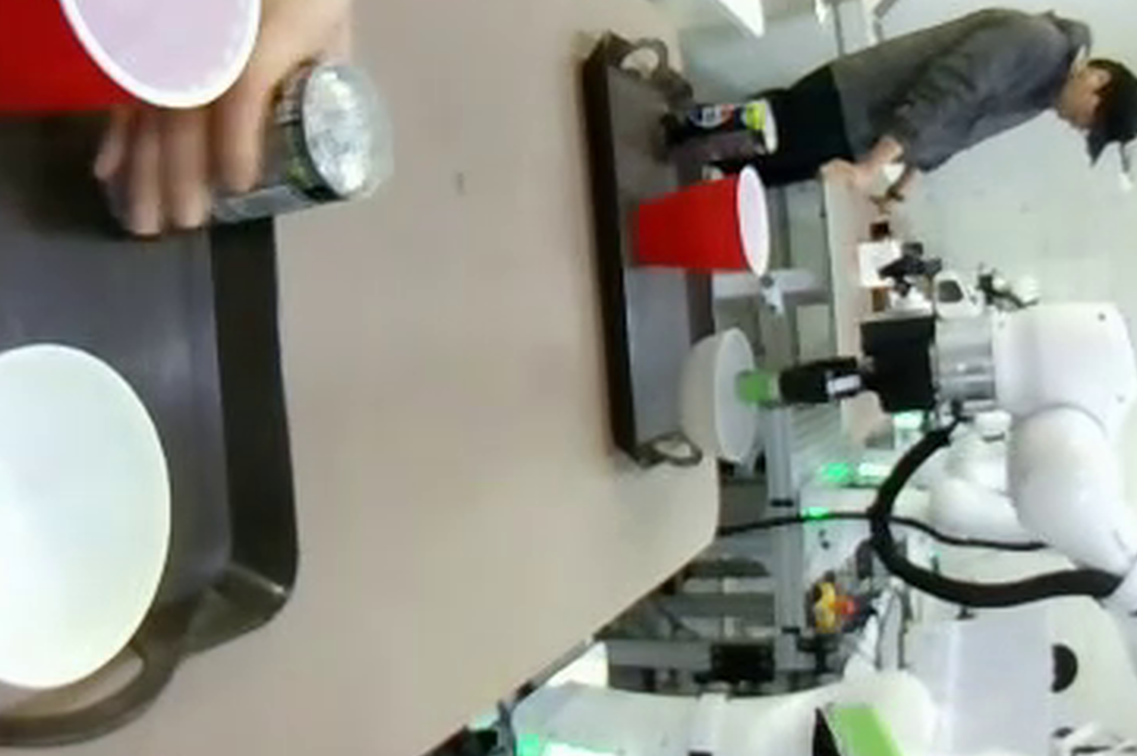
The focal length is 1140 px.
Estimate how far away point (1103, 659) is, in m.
3.99
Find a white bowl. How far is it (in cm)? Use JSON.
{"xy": [26, 486], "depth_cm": 37.3}
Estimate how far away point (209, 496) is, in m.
0.53
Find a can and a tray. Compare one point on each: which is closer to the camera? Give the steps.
Can: at (325, 149), depth ≈ 45.2 cm
Tray: at (656, 307), depth ≈ 110.0 cm
Compare the depths: 45.2 < 110.0
Closer: can
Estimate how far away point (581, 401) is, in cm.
101.6
